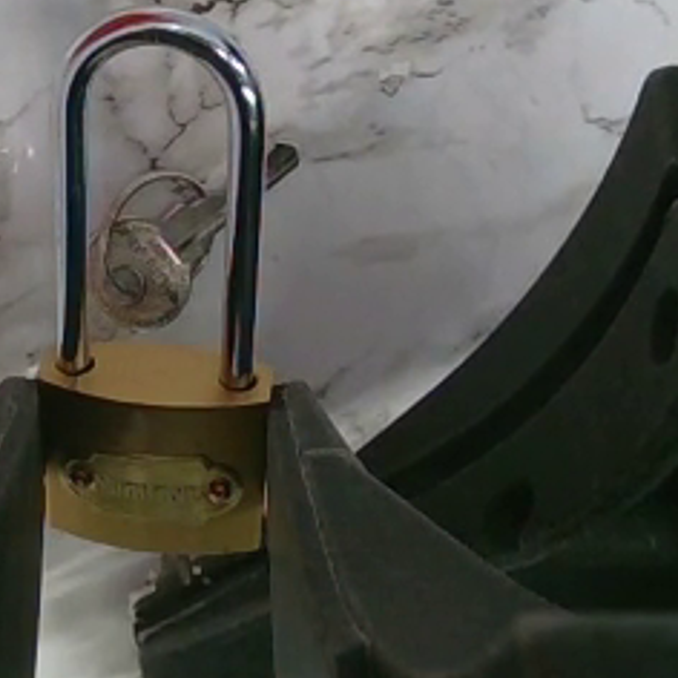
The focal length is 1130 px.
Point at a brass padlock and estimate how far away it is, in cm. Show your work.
Location: (153, 426)
Endpoints: (58, 281), (257, 281)
Size in the image = 257 - 58 = 199 px
True size: about 2.4 cm
Depth = focal length * true size / size in the image = 1130 * 2.4 / 199 = 13.6 cm
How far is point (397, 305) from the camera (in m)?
0.223
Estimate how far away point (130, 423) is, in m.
0.126
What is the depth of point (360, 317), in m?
0.220
